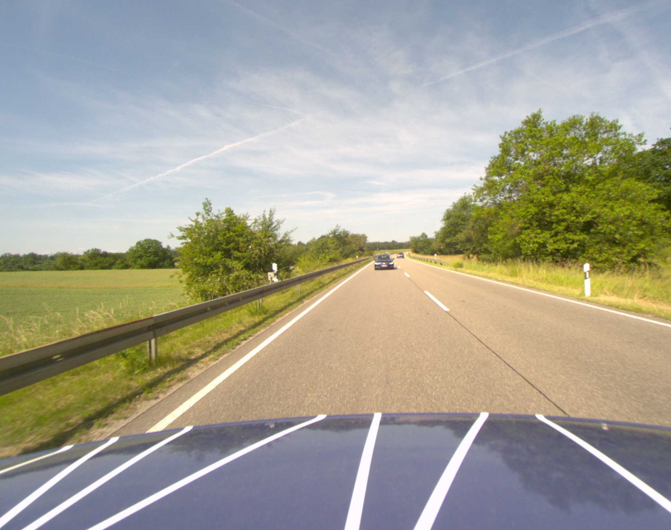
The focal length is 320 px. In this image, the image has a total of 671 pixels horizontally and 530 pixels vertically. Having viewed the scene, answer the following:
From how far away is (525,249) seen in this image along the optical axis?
21.0 metres

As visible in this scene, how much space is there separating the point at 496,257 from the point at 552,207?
6.46 m

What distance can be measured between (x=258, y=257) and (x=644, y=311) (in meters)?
16.1

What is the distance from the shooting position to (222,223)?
735 inches

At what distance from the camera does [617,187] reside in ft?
64.5

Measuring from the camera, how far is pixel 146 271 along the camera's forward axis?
7304 centimetres

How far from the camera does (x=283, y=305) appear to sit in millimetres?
10913

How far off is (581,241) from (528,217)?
172 inches

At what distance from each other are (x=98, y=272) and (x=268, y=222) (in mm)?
65341

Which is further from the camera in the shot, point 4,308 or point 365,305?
point 4,308

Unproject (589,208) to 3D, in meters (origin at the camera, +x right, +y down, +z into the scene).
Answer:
(17.79, -3.96, 19.66)

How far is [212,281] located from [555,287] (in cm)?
1713

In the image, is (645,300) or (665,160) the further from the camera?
(665,160)

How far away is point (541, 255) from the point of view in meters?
22.6

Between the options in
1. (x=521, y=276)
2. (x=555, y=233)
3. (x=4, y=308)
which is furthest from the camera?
(x=4, y=308)

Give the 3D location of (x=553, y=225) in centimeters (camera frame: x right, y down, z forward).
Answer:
(1636, -292, 2150)

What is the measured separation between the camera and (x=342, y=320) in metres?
8.04

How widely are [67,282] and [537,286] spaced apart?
193 ft

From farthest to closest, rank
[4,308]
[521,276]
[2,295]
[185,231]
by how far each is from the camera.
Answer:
[2,295] > [4,308] > [185,231] > [521,276]

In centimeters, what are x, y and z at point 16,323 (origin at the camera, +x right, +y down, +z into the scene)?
(-1766, 326, 2058)

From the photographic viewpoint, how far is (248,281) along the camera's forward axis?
1827 cm

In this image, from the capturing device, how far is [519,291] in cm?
1178

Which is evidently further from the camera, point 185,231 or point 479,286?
point 185,231
